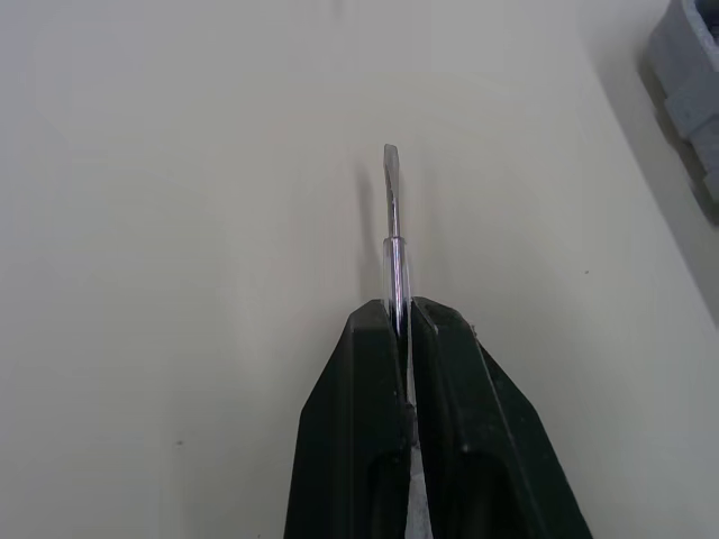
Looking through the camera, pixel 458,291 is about 11 cm away.
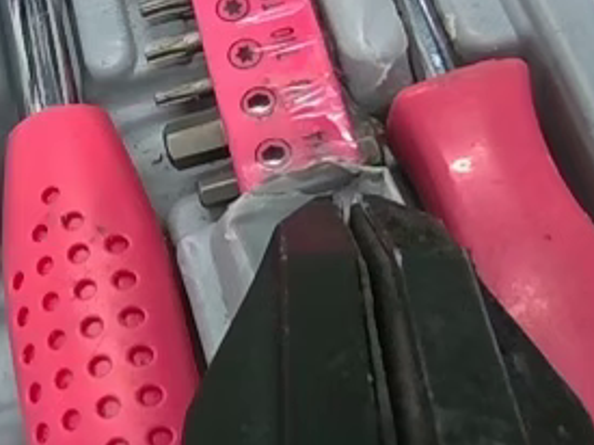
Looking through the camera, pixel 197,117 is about 11 cm away.
